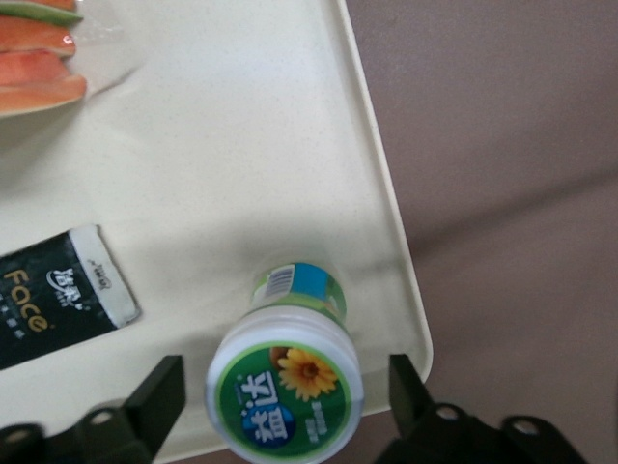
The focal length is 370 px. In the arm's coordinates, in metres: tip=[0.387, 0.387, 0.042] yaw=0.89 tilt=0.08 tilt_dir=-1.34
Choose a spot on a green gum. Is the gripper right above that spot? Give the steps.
Green gum: pixel (285, 387)
Spot straight below the gripper: (289, 360)
Offset right in the image ~ 0.002 m
Offset up in the image ~ 0.010 m, ignoring height (the point only appears below the landing spot because of the viewpoint)
Image right, in the arm's axes = (cos(yaw), sin(yaw)) = (cos(0.89), sin(0.89)) = (0.629, 0.777)
Image up, in the arm's axes = (-sin(yaw), cos(yaw)) = (-0.777, 0.629)
Move = offset right * image right + offset up * image up = 0.002 * (0.629, 0.777) + 0.010 * (-0.777, 0.629) = (-0.007, 0.008) m
Goal = tip + move = (0.387, 0.387) + (-0.007, 0.008) = (0.380, 0.395) m
Length of the move = sqrt((-0.007)**2 + 0.008**2) = 0.011 m
Lined up (within 0.02 m)? 0.011 < 0.02, so yes
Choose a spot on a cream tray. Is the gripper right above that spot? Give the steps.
Cream tray: pixel (241, 145)
Spot straight below the gripper: (289, 360)
Offset right in the image ~ -0.028 m
Offset up in the image ~ 0.090 m
Image right, in the arm's axes = (cos(yaw), sin(yaw)) = (cos(0.89), sin(0.89)) = (0.629, 0.777)
Image up, in the arm's axes = (-sin(yaw), cos(yaw)) = (-0.777, 0.629)
Move = offset right * image right + offset up * image up = -0.028 * (0.629, 0.777) + 0.090 * (-0.777, 0.629) = (-0.088, 0.035) m
Goal = tip + move = (0.387, 0.387) + (-0.088, 0.035) = (0.299, 0.422) m
Length of the move = sqrt((-0.088)**2 + 0.035**2) = 0.095 m
Lined up (within 0.02 m)? 0.095 >= 0.02, so no
